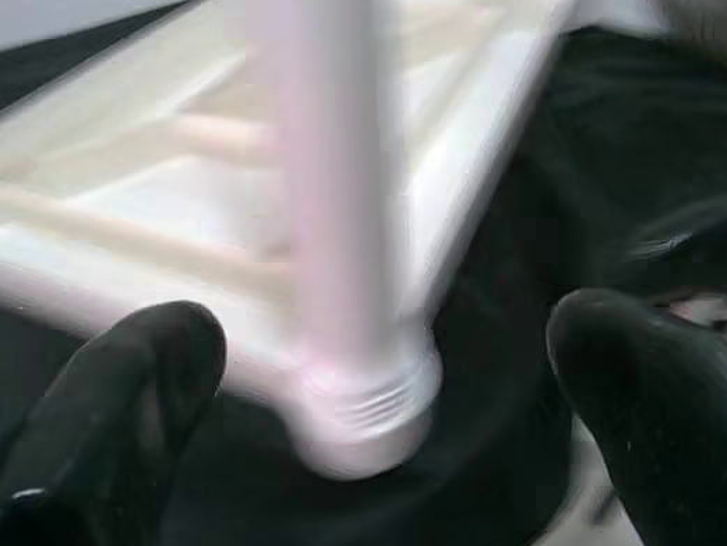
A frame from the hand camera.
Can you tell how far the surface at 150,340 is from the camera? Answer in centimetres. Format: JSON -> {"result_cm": 7.6}
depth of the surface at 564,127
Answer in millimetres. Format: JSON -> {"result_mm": 412}
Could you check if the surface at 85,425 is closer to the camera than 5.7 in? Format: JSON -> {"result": true}
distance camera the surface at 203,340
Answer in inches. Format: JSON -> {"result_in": 3.6}
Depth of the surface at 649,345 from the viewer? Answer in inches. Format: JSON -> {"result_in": 3.0}
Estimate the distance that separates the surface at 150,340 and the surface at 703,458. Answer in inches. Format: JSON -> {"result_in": 2.7}
